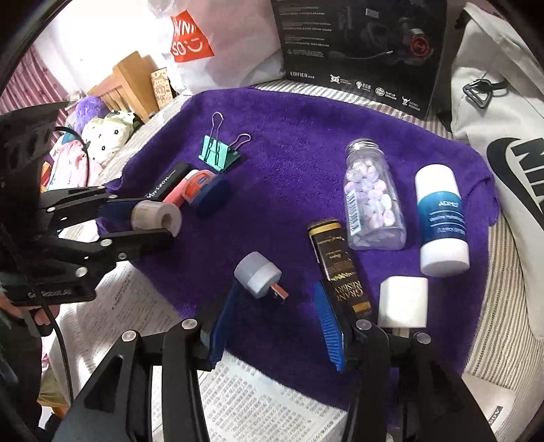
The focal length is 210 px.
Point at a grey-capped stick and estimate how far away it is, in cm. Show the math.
Position in the image: (260, 275)
Edges: (241, 260), (284, 299)
Apparent size = √((284 - 241)² + (299 - 260)²) = 58 px
True size ≈ 3.5 cm
Distance = focal length · true size / apparent size = 210 · 3.5 / 58 = 12.7 cm
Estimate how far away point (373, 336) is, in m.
0.068
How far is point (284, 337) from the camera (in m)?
0.119
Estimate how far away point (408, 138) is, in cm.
14.2
